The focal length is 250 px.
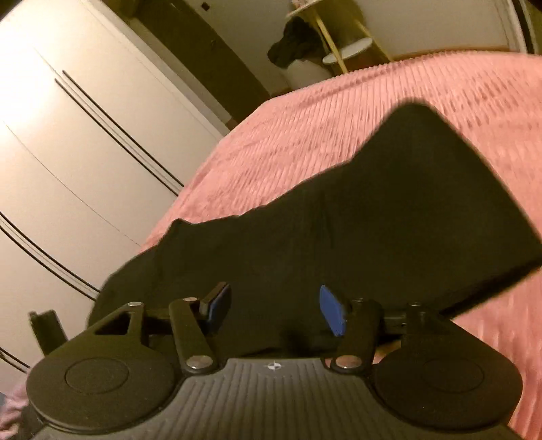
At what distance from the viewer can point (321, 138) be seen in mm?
388

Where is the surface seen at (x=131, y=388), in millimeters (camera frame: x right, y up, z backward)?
(-32, -35, -43)

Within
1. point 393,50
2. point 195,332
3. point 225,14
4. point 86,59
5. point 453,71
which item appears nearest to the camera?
point 195,332

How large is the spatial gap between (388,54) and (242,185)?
5.570ft

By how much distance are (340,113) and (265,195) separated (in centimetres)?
19.4

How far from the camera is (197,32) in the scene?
1.896m

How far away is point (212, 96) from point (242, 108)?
1.334 feet

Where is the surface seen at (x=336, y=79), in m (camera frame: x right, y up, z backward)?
(0.148, 0.349, -0.501)

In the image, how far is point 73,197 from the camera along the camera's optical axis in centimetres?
105.2

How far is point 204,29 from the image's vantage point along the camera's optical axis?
1.848 m

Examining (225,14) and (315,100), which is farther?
(225,14)

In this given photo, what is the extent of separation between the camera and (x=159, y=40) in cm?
209.4

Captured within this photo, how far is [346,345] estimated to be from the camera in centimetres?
6.4

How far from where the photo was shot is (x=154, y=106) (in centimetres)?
123.5

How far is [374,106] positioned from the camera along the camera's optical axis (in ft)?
1.142

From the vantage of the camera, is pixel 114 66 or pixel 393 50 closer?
pixel 114 66

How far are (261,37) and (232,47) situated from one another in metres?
0.411

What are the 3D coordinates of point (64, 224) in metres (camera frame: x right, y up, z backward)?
(-1.115, 0.037, -1.035)

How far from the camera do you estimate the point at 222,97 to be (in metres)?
2.423

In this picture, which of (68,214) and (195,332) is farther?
(68,214)

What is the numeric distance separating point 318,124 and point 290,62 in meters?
1.538

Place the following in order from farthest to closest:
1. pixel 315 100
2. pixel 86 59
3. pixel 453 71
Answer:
pixel 86 59 > pixel 315 100 > pixel 453 71

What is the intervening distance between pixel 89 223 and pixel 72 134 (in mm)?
500
